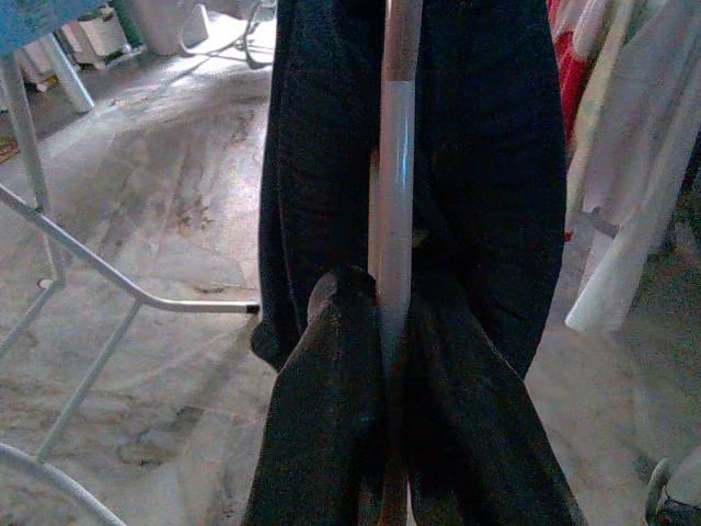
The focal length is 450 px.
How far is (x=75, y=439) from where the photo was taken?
32.82 inches

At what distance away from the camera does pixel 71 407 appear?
722 mm

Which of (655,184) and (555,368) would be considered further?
(555,368)

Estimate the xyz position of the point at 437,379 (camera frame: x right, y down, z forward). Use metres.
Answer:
(0.012, 0.016, 0.062)

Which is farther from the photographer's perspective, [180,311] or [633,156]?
[180,311]

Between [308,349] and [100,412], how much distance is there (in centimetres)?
98.3

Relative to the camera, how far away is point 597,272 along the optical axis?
79.2 cm

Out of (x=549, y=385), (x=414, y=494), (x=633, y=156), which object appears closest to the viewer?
(x=414, y=494)

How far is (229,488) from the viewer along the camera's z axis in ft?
2.473

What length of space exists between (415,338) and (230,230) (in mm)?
1185

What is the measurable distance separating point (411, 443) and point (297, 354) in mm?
23

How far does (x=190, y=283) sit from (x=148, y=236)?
0.250 meters

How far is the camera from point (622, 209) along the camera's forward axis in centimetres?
72.9

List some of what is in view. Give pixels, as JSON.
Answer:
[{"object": "pale hanger", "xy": [394, 218]}]

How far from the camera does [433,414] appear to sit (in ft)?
0.204

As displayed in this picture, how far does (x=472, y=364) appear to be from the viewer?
6.4cm

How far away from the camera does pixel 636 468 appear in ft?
2.405

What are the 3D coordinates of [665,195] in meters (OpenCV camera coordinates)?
(0.474, -0.103, 0.676)
